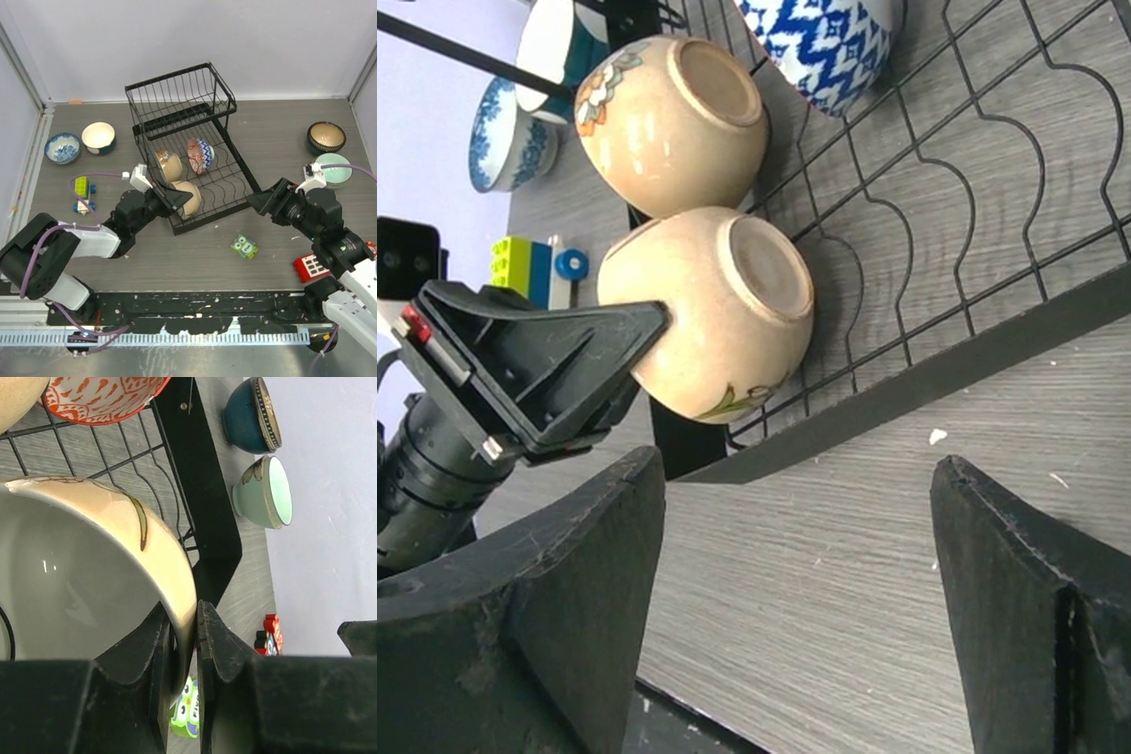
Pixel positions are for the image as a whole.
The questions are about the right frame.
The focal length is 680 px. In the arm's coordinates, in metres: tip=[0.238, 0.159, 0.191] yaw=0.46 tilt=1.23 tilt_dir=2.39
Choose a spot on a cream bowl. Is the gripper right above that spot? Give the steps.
Cream bowl: pixel (726, 314)
Going straight down, the gripper lands at: (1115, 493)
Gap right in the image ~ -0.131 m
Gap up in the image ~ 0.083 m
Image right, in the arm's axes = (cos(yaw), sin(yaw)) = (cos(0.46), sin(0.46)) = (0.896, 0.444)
Image up, in the arm's axes = (-sin(yaw), cos(yaw)) = (-0.444, 0.896)
Move = gap right * image right + gap up * image up = -0.131 * (0.896, 0.444) + 0.083 * (-0.444, 0.896) = (-0.154, 0.016) m
Target = tip + move = (0.238, 0.159) + (-0.154, 0.016) = (0.084, 0.175) m
Length of the move = sqrt((-0.154)**2 + 0.016**2) = 0.155 m
Lined up (within 0.02 m)? 0.155 >= 0.02, so no
